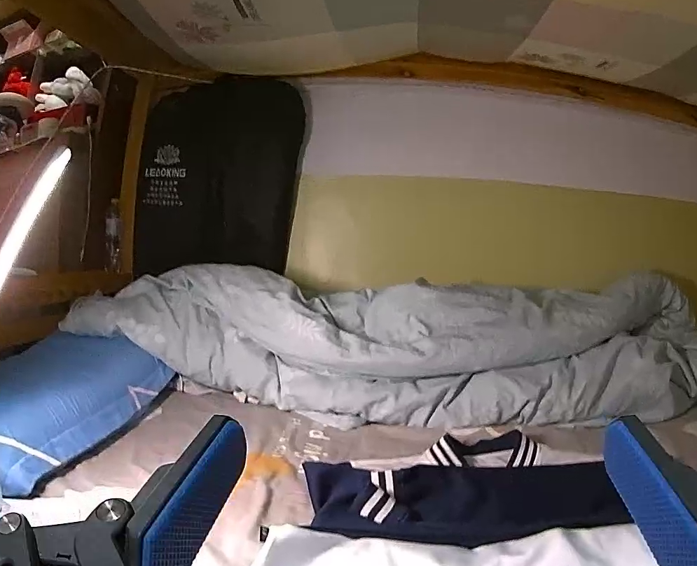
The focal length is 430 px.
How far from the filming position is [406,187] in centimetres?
117.8

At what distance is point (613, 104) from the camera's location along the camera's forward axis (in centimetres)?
104.3

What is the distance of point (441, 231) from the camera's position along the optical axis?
3.839 ft

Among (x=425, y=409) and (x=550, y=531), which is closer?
(x=550, y=531)

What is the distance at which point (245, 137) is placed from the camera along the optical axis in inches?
44.94

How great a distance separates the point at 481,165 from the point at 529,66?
0.340 metres

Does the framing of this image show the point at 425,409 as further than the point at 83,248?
No

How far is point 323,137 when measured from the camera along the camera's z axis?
1.198m

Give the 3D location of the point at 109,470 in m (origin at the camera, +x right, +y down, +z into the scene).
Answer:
(-0.383, 0.279, 0.548)

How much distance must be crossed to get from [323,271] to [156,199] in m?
0.553

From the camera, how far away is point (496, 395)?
0.769 metres

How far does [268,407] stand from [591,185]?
1066 millimetres

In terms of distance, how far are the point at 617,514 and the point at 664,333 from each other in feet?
2.431

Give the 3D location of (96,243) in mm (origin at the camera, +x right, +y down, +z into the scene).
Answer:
(-778, -120, 1151)

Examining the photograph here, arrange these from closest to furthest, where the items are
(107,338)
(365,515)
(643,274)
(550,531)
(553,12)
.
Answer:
1. (550,531)
2. (365,515)
3. (553,12)
4. (107,338)
5. (643,274)

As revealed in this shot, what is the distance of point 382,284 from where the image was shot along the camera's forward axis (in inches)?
47.17

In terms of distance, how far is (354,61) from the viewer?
1037 mm

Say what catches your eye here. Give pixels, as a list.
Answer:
- blue pillow (28, 409)
- lamp (11, 251)
